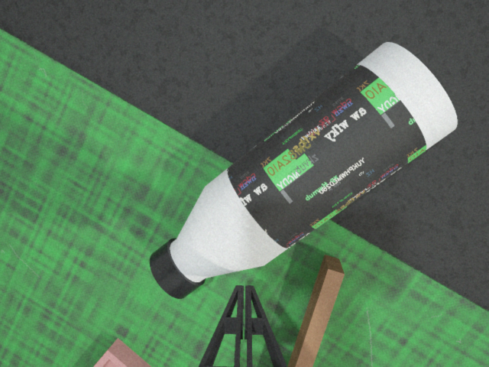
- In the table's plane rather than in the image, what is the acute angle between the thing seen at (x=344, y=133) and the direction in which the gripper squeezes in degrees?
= 40
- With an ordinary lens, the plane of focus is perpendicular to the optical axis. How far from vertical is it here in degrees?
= 78
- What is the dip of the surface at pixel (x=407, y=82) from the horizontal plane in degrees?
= 15
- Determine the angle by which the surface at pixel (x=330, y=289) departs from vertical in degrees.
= 90
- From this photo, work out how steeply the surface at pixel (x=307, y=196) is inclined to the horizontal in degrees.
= 14
